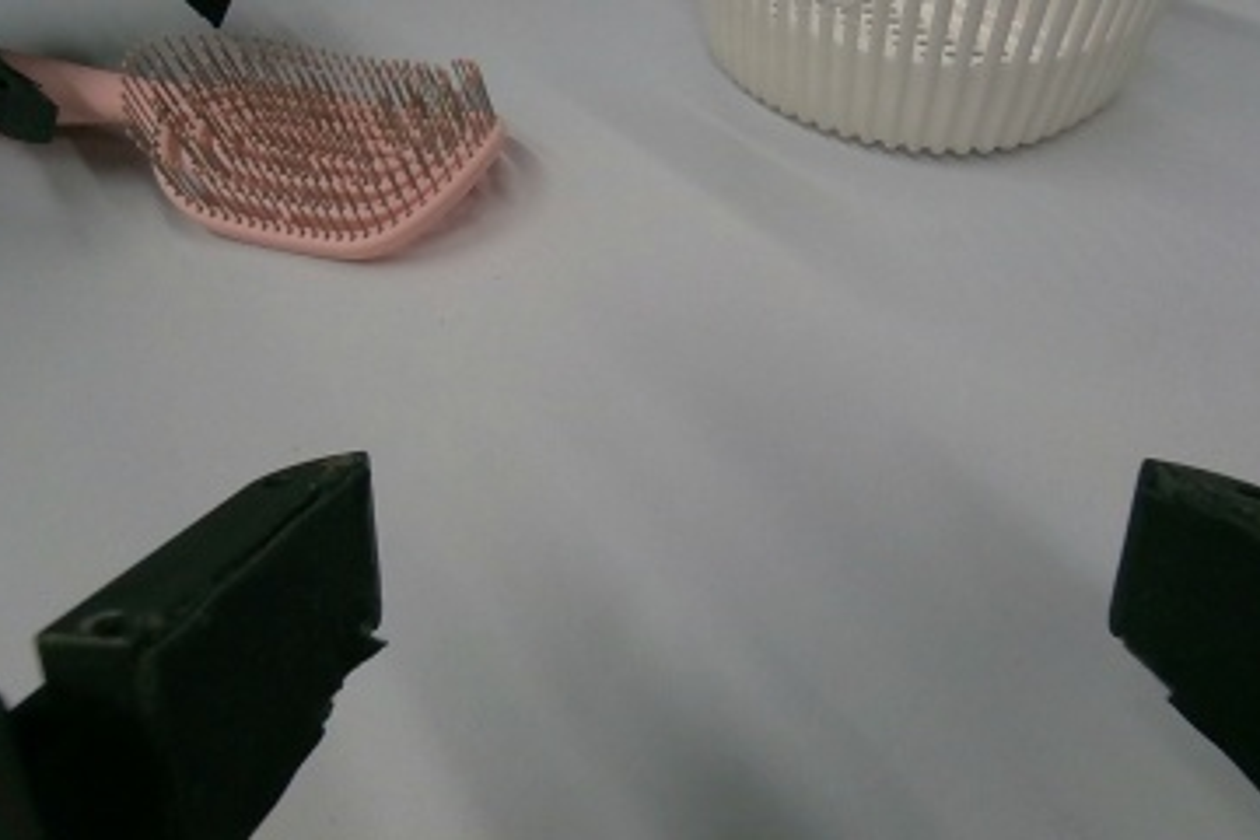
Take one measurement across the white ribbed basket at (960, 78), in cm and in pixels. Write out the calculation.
Actual span ≈ 11.9 cm
Edge pixels: (736, 77), (1125, 77)
Span in pixels = 1125 - 736 = 389 px
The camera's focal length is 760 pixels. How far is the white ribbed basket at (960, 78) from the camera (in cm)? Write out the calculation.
Depth = focal length × actual span / span in pixels = 760 × 11.9 / 389 = 23.2 cm
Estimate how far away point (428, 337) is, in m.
0.210
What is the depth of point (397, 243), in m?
0.224
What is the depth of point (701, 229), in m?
0.226
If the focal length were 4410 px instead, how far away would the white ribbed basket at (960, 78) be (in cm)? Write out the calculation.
Depth = focal length × actual span / span in pixels = 4410 × 11.9 / 389 = 134.9 cm
